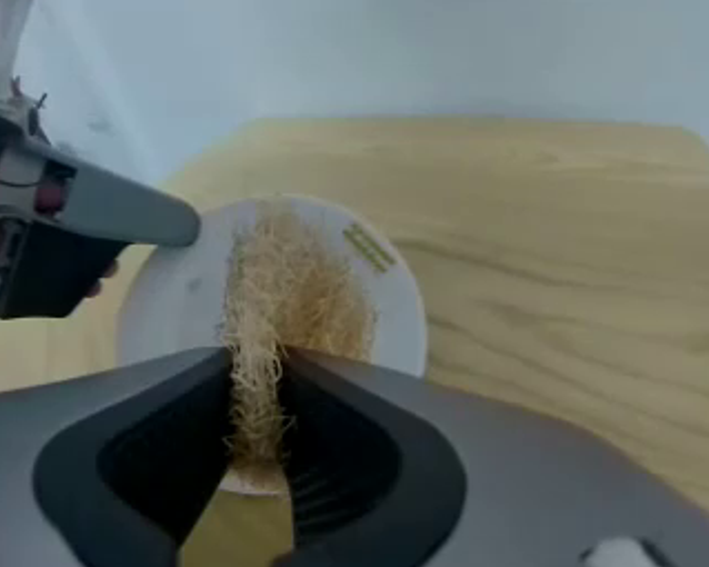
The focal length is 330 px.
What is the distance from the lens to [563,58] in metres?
0.259

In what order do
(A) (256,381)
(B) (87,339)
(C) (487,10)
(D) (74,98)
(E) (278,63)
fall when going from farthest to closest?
(D) (74,98) → (E) (278,63) → (C) (487,10) → (B) (87,339) → (A) (256,381)

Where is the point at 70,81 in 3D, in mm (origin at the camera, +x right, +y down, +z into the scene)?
(-1063, -723, 807)

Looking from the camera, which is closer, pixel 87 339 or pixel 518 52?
pixel 87 339

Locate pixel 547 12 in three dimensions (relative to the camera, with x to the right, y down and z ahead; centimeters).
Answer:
(19.3, -22.2, 23.4)

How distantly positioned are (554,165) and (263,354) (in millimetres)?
277

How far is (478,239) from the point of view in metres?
0.229

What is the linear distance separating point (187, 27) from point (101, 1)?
338 mm

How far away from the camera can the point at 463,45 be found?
295 millimetres

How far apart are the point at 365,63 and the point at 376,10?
0.069m

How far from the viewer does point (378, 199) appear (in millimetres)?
281

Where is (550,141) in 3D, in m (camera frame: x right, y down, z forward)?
(0.187, -0.118, 0.287)

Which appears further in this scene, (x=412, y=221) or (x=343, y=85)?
(x=343, y=85)

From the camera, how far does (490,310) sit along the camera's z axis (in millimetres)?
192

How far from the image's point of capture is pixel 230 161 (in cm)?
40.2

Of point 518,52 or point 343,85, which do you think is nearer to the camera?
point 518,52

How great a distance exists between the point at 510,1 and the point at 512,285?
0.259 m

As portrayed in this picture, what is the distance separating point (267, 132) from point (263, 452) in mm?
454

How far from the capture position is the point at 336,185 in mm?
308

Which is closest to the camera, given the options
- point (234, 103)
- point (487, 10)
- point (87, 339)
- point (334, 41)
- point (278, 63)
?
point (87, 339)

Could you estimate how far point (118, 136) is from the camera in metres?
0.902

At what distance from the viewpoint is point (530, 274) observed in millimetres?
202
